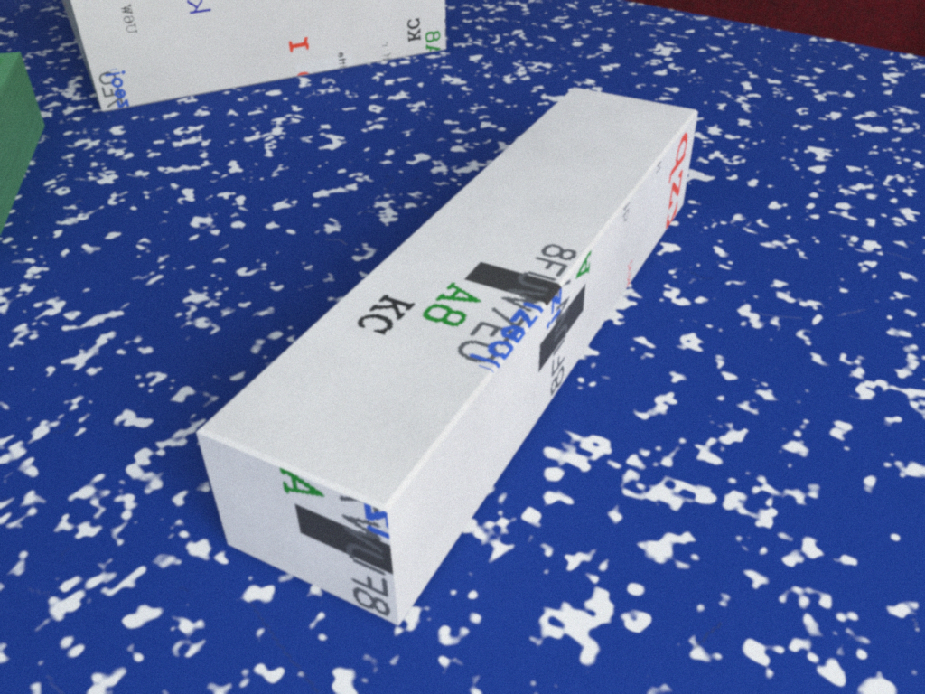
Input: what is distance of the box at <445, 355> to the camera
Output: ~179 millimetres
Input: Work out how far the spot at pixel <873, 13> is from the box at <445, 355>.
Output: ~2530 millimetres
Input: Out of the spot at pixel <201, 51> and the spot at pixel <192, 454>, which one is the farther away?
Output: the spot at pixel <201, 51>
